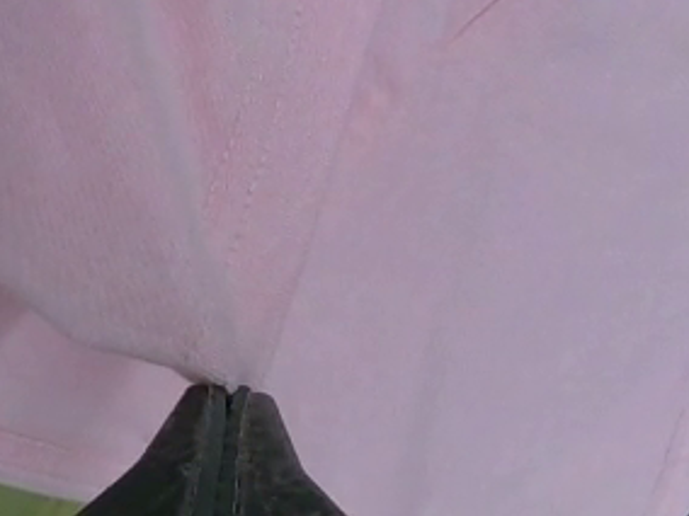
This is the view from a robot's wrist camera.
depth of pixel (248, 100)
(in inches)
7.9 in
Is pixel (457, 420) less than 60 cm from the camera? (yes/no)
yes
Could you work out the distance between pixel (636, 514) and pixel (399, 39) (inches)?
7.0 in
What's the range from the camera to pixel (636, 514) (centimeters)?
30.2 cm
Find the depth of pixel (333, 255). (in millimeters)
223 mm
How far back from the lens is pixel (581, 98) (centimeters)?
23.9 cm
